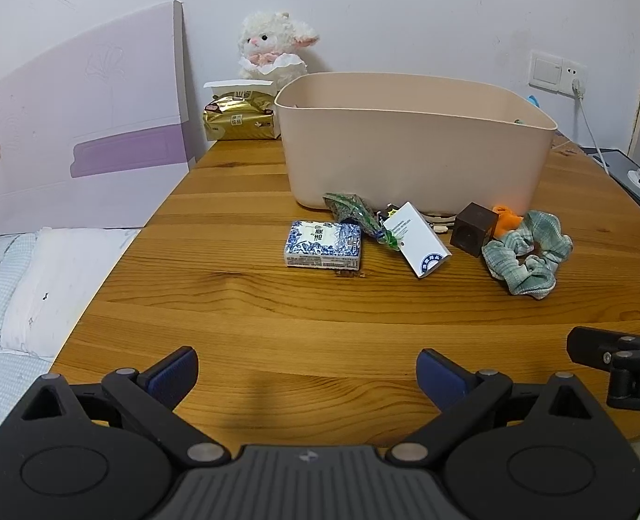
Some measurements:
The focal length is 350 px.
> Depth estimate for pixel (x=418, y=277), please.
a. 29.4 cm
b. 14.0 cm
a. 29.4 cm
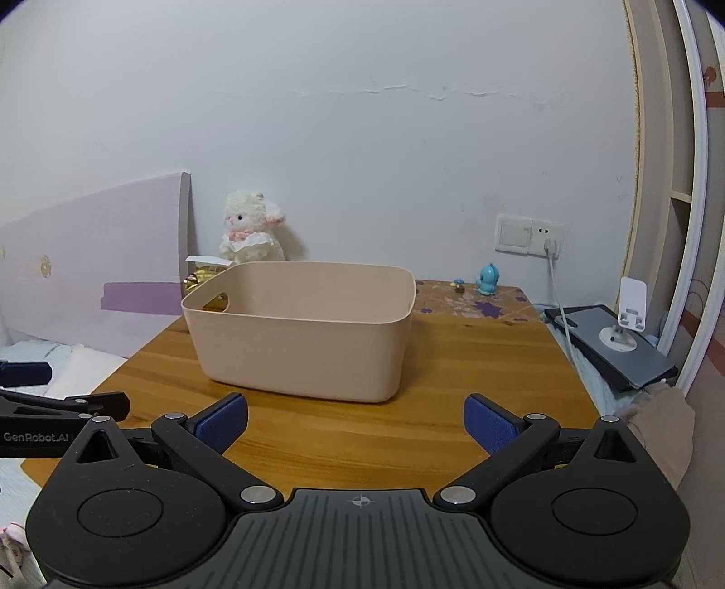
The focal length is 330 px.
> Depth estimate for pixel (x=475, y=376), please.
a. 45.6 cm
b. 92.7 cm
a. 45.6 cm
